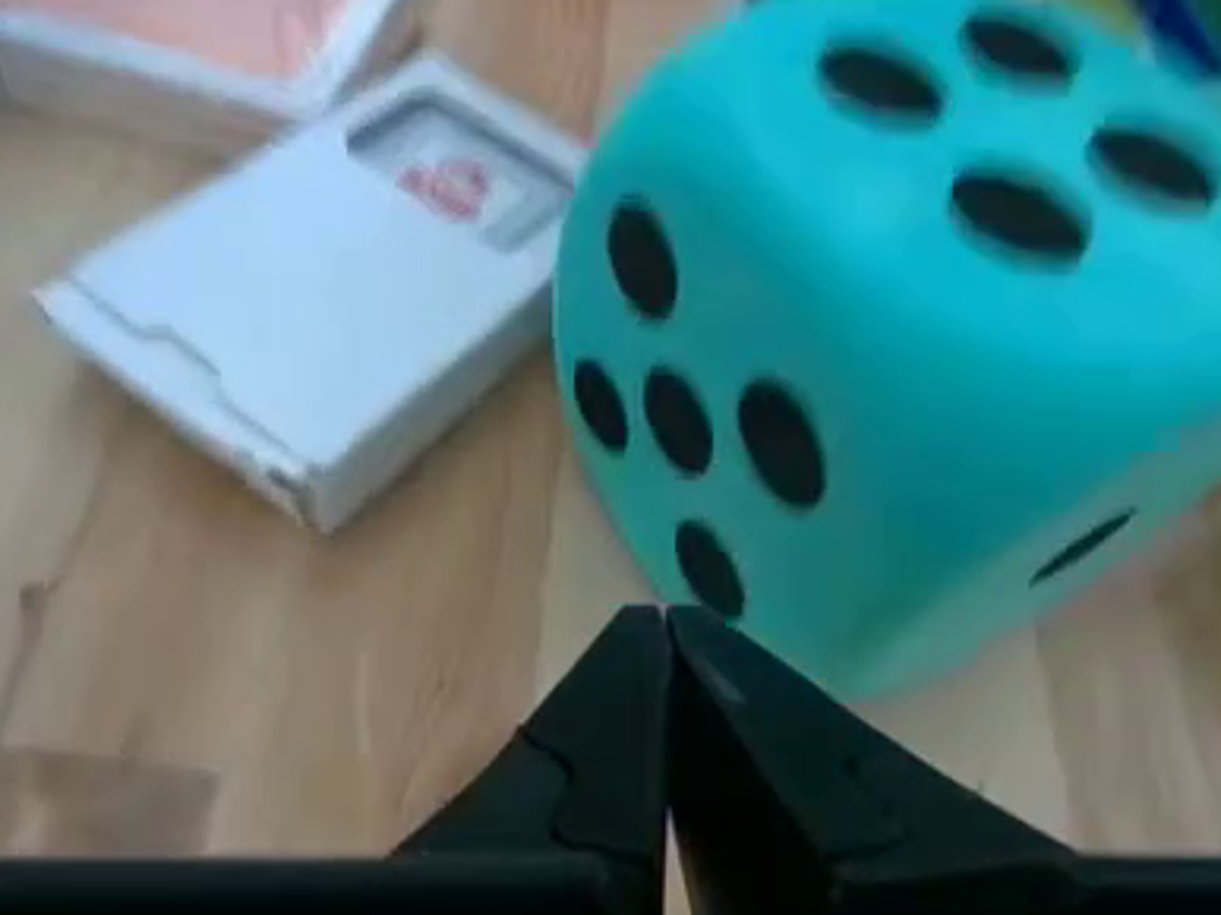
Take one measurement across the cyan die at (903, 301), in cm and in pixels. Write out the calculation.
Real size ≈ 10.2 cm
Edge pixels: (607, 503), (1204, 96)
Size in the image = √((1204 - 607)² + (503 - 96)²) = 723 px
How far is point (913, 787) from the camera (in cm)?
6.7
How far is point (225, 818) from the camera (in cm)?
14.4
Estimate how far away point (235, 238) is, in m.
0.179
